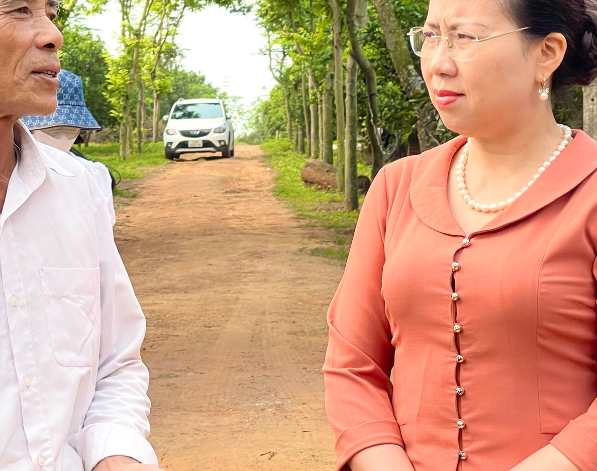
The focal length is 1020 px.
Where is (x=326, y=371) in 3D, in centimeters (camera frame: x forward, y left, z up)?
(223, -6, -29)

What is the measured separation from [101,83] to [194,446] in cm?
3001

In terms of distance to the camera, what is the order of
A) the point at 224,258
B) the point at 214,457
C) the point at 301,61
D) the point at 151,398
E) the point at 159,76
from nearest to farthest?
the point at 214,457 → the point at 151,398 → the point at 224,258 → the point at 301,61 → the point at 159,76

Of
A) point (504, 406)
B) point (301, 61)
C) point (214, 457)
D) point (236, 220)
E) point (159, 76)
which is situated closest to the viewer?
point (504, 406)

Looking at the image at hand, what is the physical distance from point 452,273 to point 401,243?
154 millimetres

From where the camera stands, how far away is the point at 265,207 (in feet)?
63.0

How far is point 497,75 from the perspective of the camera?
2109mm

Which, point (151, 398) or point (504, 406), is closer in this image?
point (504, 406)

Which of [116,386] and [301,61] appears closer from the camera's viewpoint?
[116,386]

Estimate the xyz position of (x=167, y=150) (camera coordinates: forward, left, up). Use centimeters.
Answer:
(3216, 416, 269)

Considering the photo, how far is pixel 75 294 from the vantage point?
209cm

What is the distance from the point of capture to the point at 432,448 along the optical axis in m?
2.08

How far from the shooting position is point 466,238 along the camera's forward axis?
6.88 feet

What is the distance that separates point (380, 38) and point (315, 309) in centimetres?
748

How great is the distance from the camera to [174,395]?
658 centimetres

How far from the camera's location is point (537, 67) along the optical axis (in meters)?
2.15

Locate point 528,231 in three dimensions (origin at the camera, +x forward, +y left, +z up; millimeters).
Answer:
(2050, -450, 7)

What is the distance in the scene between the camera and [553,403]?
200cm

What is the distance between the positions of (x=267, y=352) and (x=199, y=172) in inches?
790

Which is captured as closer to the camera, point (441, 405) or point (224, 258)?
point (441, 405)

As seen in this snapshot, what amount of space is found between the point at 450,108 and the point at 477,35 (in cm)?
16

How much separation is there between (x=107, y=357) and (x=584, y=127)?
4.03 meters

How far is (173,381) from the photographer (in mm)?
6953
